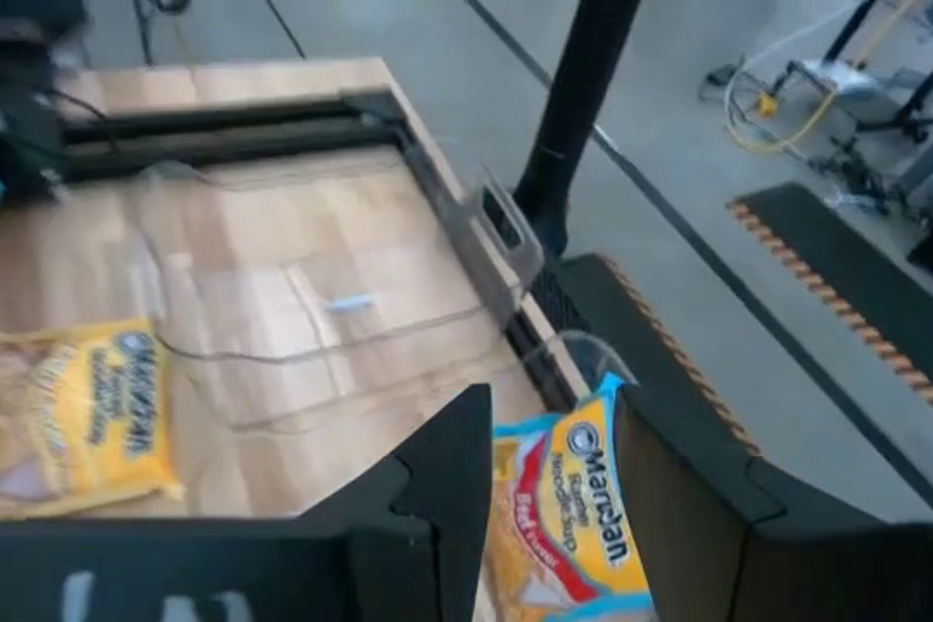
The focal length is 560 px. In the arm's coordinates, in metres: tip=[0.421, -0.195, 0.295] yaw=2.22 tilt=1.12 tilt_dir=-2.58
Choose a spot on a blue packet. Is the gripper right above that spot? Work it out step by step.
Blue packet: pixel (569, 508)
Going straight down, the gripper lands: below the picture
Error right in the picture ≈ 0.069 m
Error up in the picture ≈ 0.082 m
Picture right, in the arm's axes = (cos(yaw), sin(yaw)) = (cos(2.22), sin(2.22)) = (-0.605, 0.797)
Picture up, in the arm's axes = (-sin(yaw), cos(yaw)) = (-0.797, -0.605)
Move = error right · picture right + error up · picture up = 0.069 · (-0.605, 0.797) + 0.082 · (-0.797, -0.605) = (-0.107, 0.005) m
New position = tip + move = (0.421, -0.195) + (-0.107, 0.005) = (0.314, -0.190) m
Length of the move = √((-0.107)² + 0.005²) = 0.107 m
Lined up (within 0.02 m)? 0.107 ≥ 0.02, so no
